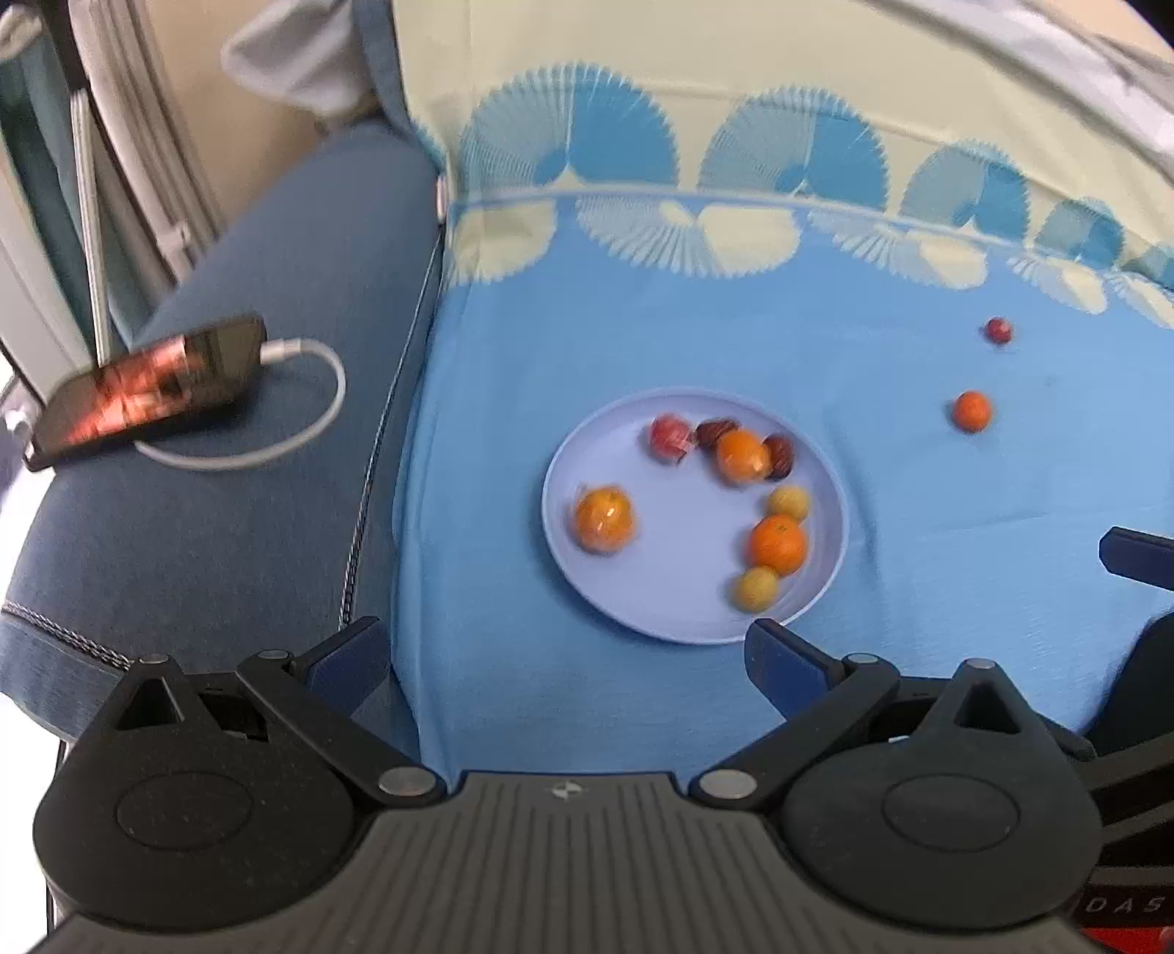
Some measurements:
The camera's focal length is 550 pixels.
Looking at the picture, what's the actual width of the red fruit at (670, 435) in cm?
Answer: 3.3 cm
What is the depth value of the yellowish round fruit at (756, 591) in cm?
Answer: 30.6 cm
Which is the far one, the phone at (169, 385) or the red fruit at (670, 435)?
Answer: The red fruit
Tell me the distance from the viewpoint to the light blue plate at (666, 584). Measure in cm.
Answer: 33.3 cm
